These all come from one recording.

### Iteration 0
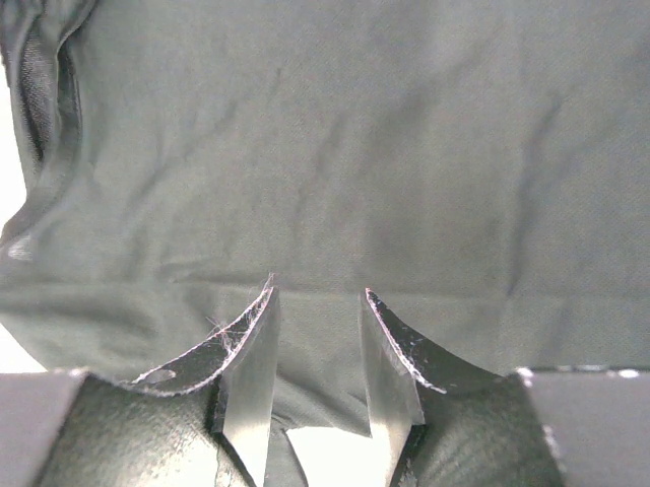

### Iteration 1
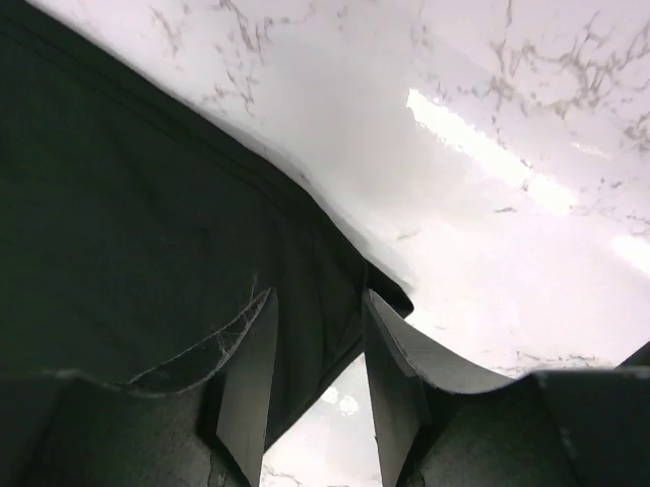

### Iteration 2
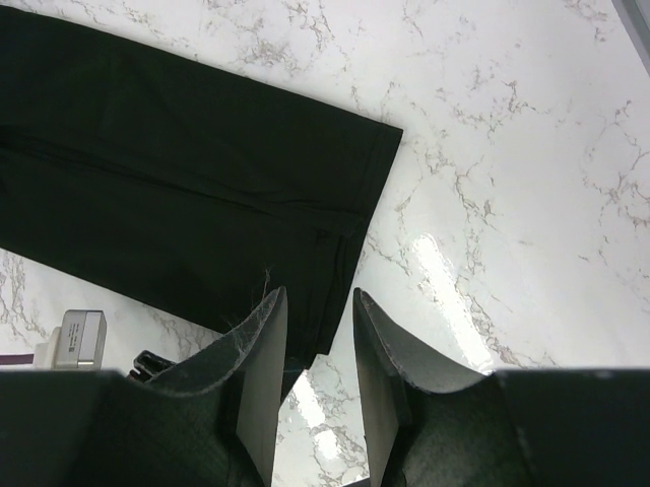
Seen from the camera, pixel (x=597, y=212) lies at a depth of 30.5 cm.
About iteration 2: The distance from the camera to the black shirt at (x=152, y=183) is 36.1 cm.
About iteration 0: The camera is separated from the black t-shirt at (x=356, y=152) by 21.1 cm.
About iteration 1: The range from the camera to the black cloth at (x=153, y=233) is 20.0 cm.
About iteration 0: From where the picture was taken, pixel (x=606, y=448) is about 3.0 cm away.
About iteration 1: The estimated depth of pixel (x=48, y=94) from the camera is 17.7 cm.
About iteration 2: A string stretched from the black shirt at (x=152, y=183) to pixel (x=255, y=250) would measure 11.6 cm.
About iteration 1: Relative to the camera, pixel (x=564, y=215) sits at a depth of 17.6 cm.
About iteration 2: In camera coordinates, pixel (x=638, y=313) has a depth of 30.4 cm.
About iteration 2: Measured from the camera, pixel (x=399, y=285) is 33.3 cm away.
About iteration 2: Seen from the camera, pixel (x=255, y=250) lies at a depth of 34.6 cm.
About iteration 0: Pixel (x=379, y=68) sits 20.2 cm from the camera.
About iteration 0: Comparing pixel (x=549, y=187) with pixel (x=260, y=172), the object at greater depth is pixel (x=260, y=172).
